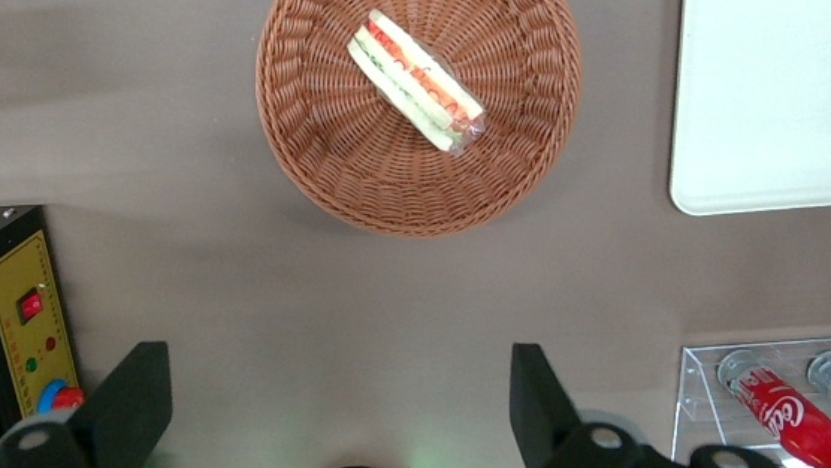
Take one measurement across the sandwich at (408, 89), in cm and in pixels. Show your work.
Real span ≈ 5.1 cm
Edges: (393, 105), (436, 61)
Span in pixels = sqrt((436 - 393)^2 + (105 - 61)^2) = 62 px
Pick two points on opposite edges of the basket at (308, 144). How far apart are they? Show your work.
Real span ≈ 29.1 cm
Edges: (256, 74), (580, 74)
Span in pixels = 580 - 256 = 324 px
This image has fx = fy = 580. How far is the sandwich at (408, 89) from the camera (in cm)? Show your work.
Distance = focal length * real span / span in pixels = 580 * 5.1 / 62 = 47.7 cm
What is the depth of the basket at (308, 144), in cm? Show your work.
Distance = focal length * real span / span in pixels = 580 * 29.1 / 324 = 52.1 cm
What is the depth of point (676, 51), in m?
0.573
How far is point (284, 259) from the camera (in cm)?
62.8
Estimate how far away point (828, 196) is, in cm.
61.8
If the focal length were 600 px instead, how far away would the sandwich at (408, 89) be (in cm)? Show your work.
Distance = focal length * real span / span in pixels = 600 * 5.1 / 62 = 49.4 cm
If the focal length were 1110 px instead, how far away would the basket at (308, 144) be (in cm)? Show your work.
Distance = focal length * real span / span in pixels = 1110 * 29.1 / 324 = 99.7 cm
